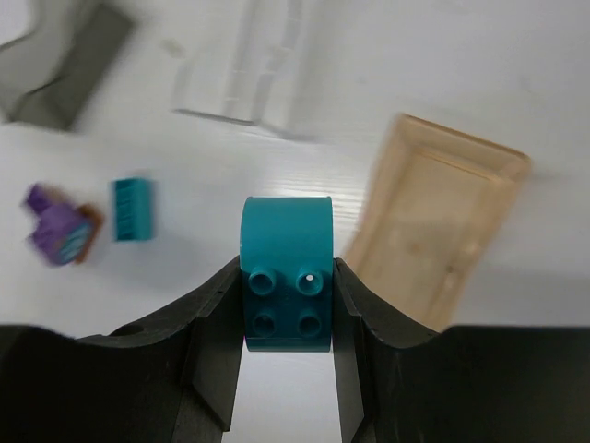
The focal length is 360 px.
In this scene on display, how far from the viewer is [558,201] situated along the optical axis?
0.25 meters

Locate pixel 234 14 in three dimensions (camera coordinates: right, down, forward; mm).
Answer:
(-65, -194, 341)

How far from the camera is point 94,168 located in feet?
1.33

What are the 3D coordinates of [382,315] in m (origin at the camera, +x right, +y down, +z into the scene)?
(0.019, 0.023, 0.087)

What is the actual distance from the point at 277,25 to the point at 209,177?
0.501ft

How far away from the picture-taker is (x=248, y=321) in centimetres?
12.6

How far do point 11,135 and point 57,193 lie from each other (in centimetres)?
12.5

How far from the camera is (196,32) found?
0.36 meters

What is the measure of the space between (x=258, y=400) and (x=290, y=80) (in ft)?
0.95

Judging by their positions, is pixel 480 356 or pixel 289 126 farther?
pixel 289 126

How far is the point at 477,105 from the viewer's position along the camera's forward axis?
0.873 feet

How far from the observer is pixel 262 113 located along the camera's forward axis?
1.083 ft

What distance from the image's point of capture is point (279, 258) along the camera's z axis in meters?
0.12

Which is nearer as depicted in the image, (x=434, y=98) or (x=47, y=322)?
(x=434, y=98)

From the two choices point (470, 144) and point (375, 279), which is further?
point (375, 279)

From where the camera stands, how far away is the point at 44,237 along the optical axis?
36.3 cm

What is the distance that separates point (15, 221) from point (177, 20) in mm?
327

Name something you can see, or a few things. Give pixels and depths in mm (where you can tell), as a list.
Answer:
- tan box [442, 221]: 273 mm
- dark grey box [69, 65]
- clear box [244, 74]
- teal brick [286, 242]: 122 mm
